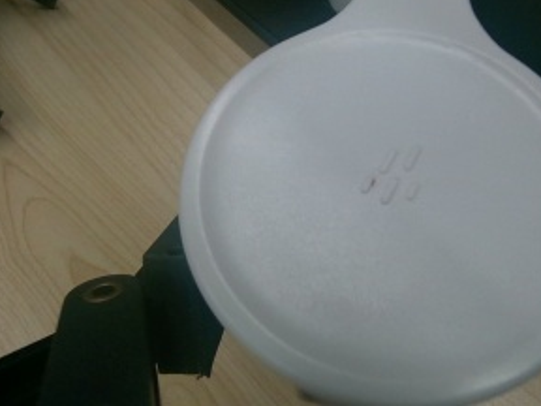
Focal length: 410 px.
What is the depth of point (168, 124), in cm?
24.4
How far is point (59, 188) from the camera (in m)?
0.22
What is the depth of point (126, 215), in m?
0.22
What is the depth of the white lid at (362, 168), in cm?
7.1
